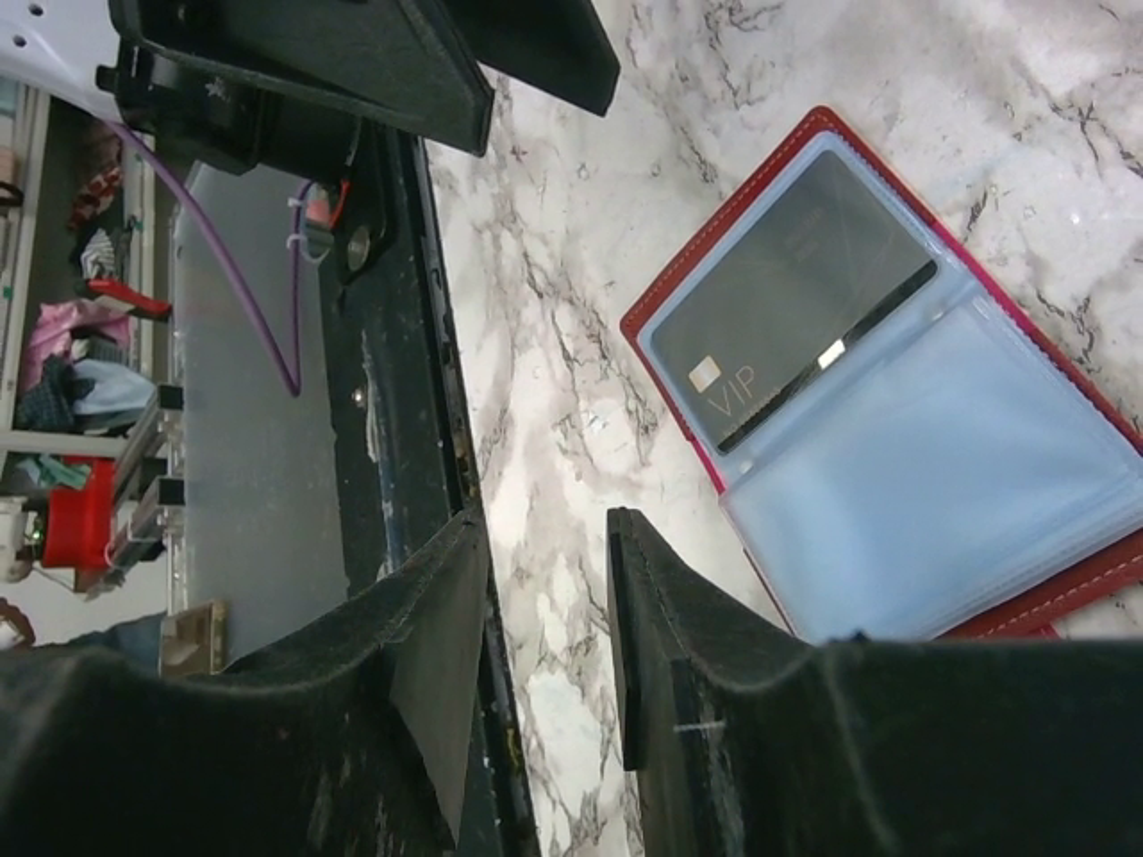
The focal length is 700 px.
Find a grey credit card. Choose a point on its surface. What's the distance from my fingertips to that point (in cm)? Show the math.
Where the fingertips would meet: at (549, 525), depth ≈ 14.9 cm
Grey credit card: at (827, 263), depth ≈ 20.8 cm
Forward = object depth - fingertip depth = 20.8 - 14.9 = 5.9 cm
Right of the fingertips ≈ 8.1 cm
Down from the fingertips ≈ -7.0 cm
Total distance = sqrt(forward^2 + right^2 + down^2) = sqrt(5.9^2 + 8.1^2 + (-7.0)^2) = 12.2 cm
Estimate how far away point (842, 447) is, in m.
0.197
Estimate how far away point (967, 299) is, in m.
0.179
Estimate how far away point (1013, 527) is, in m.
0.162
